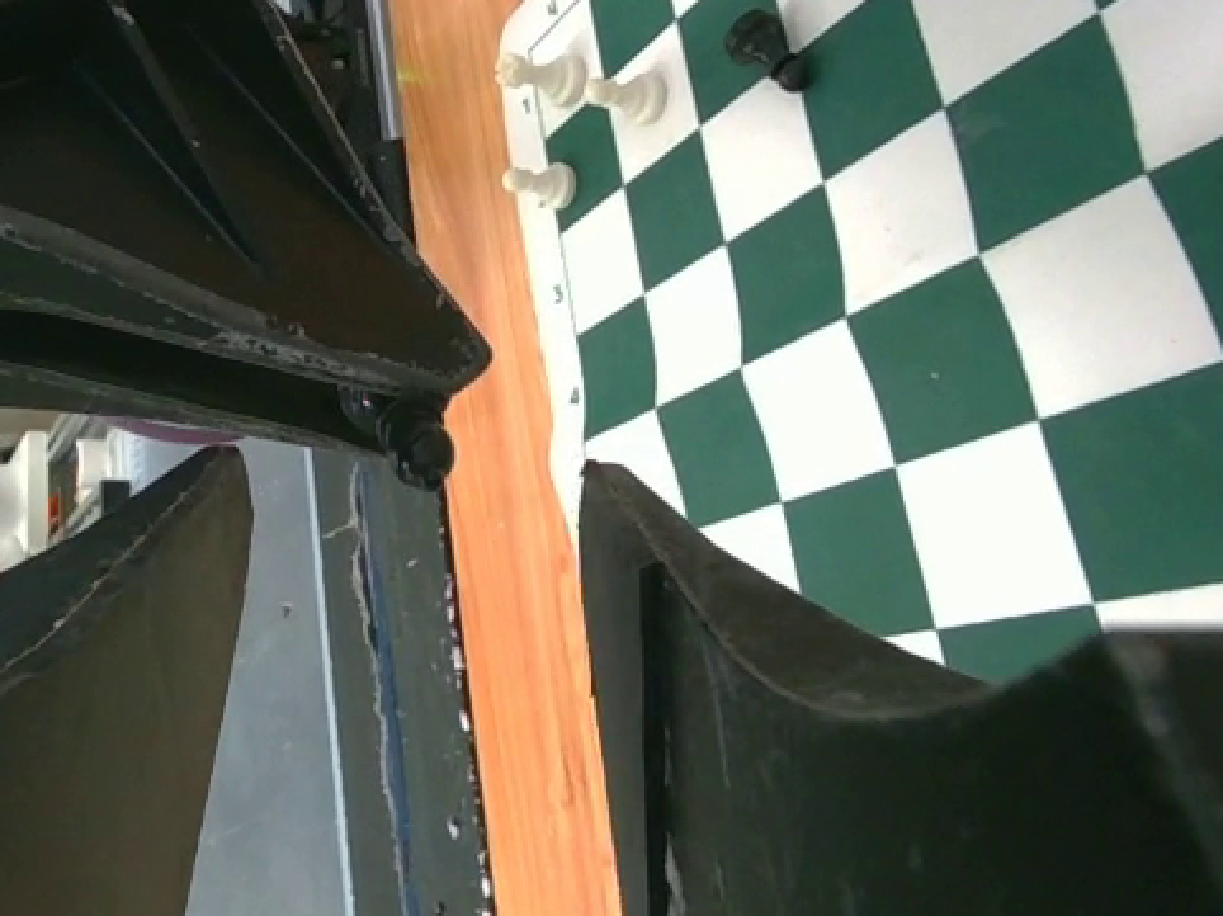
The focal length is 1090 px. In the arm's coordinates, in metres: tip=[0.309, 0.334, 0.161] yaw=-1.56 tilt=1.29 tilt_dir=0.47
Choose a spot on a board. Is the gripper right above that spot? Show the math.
Board: pixel (1044, 318)
Where the gripper would land: (1019, 486)
Gap right in the image ≈ 0.008 m
Gap up in the image ≈ 0.034 m
Image right, in the arm's axes = (cos(yaw), sin(yaw)) = (cos(-1.56), sin(-1.56)) = (0.011, -1.000)
Image up, in the arm's axes = (-sin(yaw), cos(yaw)) = (1.000, 0.011)
Move = gap right × image right + gap up × image up = 0.008 × (0.011, -1.000) + 0.034 × (1.000, 0.011) = (0.034, -0.008) m
New position = tip + move = (0.309, 0.334) + (0.034, -0.008) = (0.343, 0.326) m
Length of the move = √(0.034² + (-0.008)²) = 0.035 m
Lined up (within 0.02 m)? 0.035 ≥ 0.02, so no
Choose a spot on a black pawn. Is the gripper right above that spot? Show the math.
Black pawn: pixel (759, 46)
Where the gripper would land: (1019, 486)
Gap right in the image ≈ -0.054 m
Gap up in the image ≈ 0.115 m
Image right, in the arm's axes = (cos(yaw), sin(yaw)) = (cos(-1.56), sin(-1.56)) = (0.011, -1.000)
Image up, in the arm's axes = (-sin(yaw), cos(yaw)) = (1.000, 0.011)
Move = gap right × image right + gap up × image up = -0.054 × (0.011, -1.000) + 0.115 × (1.000, 0.011) = (0.114, 0.055) m
New position = tip + move = (0.309, 0.334) + (0.114, 0.055) = (0.423, 0.389) m
Length of the move = √(0.114² + 0.055²) = 0.127 m
Lined up (within 0.02 m)? 0.127 ≥ 0.02, so no
